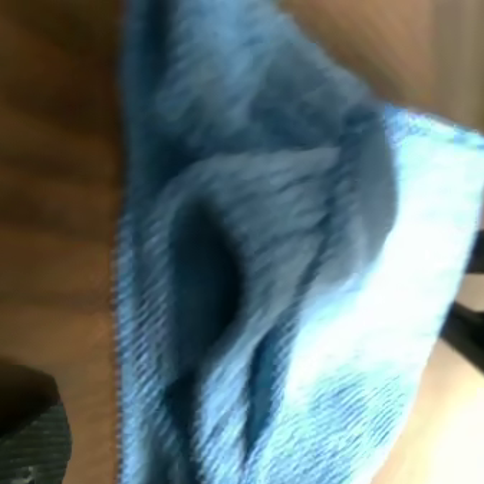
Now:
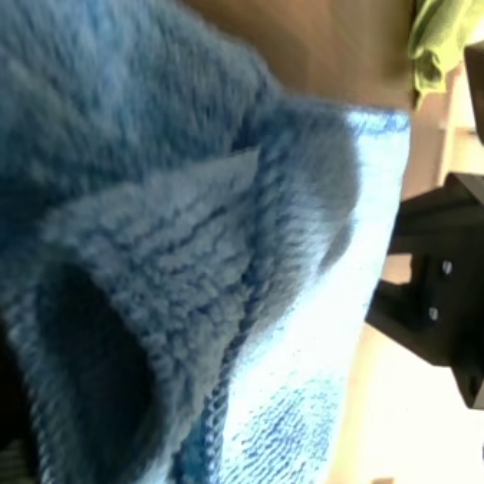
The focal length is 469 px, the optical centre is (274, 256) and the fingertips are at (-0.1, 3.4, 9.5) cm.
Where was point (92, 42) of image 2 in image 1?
[245, 57]
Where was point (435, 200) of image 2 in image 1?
out of view
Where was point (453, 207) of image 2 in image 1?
out of view
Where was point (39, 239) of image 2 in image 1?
[182, 179]
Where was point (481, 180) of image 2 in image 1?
out of view
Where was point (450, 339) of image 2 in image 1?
out of view
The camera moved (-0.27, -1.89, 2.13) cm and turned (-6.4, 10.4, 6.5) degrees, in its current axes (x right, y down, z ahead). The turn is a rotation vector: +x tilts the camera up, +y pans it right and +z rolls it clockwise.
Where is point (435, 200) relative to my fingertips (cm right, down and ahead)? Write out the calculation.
In image 1: out of view, so can't triangulate
Estimated depth ≈ 18.5 cm
Right of the camera = (x - centre x) × depth / focal length = (435 - 274) × 18.5 / 469 = 6.4 cm
Down from the camera = (y - centre y) × depth / focal length = (200 - 256) × 18.5 / 469 = -2.2 cm
Offset = (right, down, depth) - fingertips = (6.4, -2.2, 18.5) - (-0.1, 3.4, 9.5) = (6.5, -5.6, 9.0) cm
Between the fingers? no
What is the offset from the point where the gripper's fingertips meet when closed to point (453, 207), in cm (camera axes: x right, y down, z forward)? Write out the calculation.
In image 1: out of view, so can't triangulate
Estimated depth ≈ 17.6 cm
Right of the camera = (x - centre x) × depth / focal length = (453 - 274) × 17.6 / 469 = 6.7 cm
Down from the camera = (y - centre y) × depth / focal length = (207 - 256) × 17.6 / 469 = -1.8 cm
Offset = (right, down, depth) - fingertips = (6.7, -1.8, 17.6) - (-0.1, 3.4, 9.5) = (6.8, -5.2, 8.1) cm
Between the fingers? no
